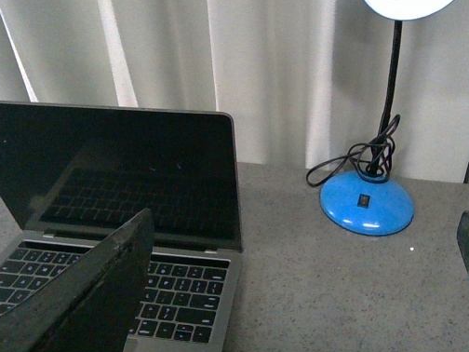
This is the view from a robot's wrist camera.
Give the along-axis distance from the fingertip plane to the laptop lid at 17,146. Projected onto the approach axis, the distance from the fingertips to the laptop lid at 17,146 comes to 270 mm.
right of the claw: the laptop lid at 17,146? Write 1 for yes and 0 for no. 0
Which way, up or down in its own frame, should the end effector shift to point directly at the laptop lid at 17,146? For pointing at the laptop lid at 17,146, the required vertical shift in the end effector's frame is down.
